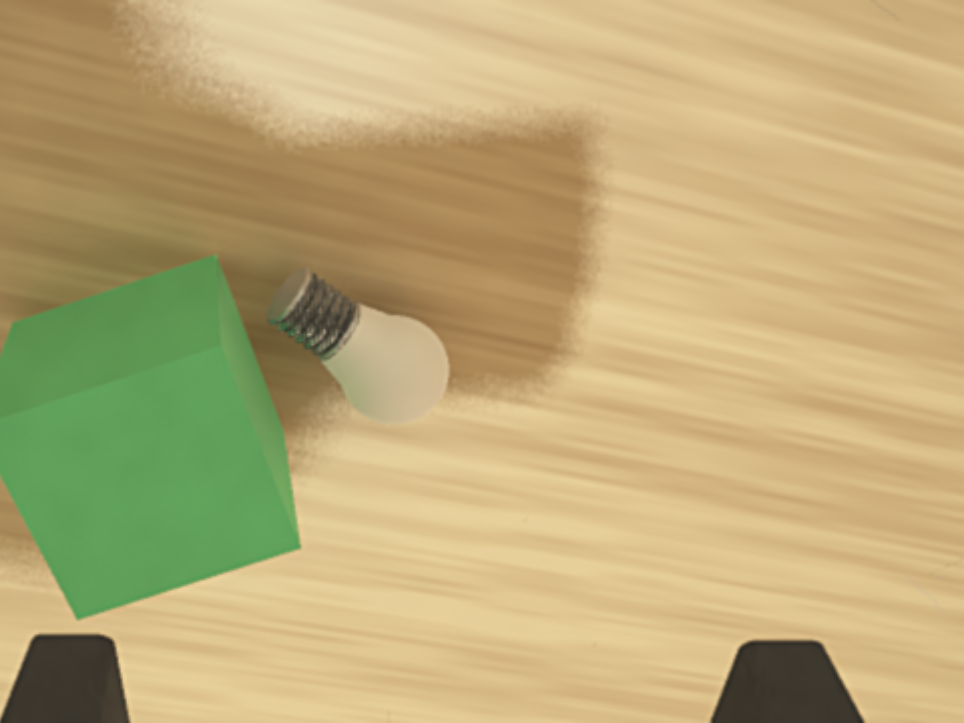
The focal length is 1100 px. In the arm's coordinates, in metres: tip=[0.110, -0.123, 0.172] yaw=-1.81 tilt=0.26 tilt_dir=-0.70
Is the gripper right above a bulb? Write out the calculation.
Bulb: pixel (364, 348)
Going straight down, the gripper lands at: (318, 307)
Error right in the picture ≈ 0.009 m
Error up in the picture ≈ -0.007 m
Picture right, in the arm's axes = (cos(yaw), sin(yaw)) = (cos(-1.81), sin(-1.81)) = (-0.237, -0.972)
Picture up, in the arm's axes = (-sin(yaw), cos(yaw)) = (0.972, -0.237)
Move = error right × picture right + error up × picture up = 0.009 × (-0.237, -0.972) + (-0.007) × (0.972, -0.237) = (-0.009, -0.007) m
Target = tip + move = (0.110, -0.123) + (-0.009, -0.007) = (0.101, -0.130) m
Length of the move = √((-0.009)² + (-0.007)²) = 0.011 m
Lined up (within 0.02 m)? 0.011 < 0.02, so yes
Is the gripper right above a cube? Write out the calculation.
Cube: pixel (141, 440)
Going straight down, the gripper lands at: (318, 307)
Error right in the picture ≈ -0.034 m
Error up in the picture ≈ -0.011 m
Picture right, in the arm's axes = (cos(yaw), sin(yaw)) = (cos(-1.81), sin(-1.81)) = (-0.237, -0.972)
Picture up, in the arm's axes = (-sin(yaw), cos(yaw)) = (0.972, -0.237)
Move = error right × picture right + error up × picture up = -0.034 × (-0.237, -0.972) + (-0.011) × (0.972, -0.237) = (-0.003, 0.036) m
Target = tip + move = (0.110, -0.123) + (-0.003, 0.036) = (0.107, -0.087) m
Length of the move = √((-0.003)² + 0.036²) = 0.036 m
Lined up (within 0.02 m)? 0.036 ≥ 0.02, so no
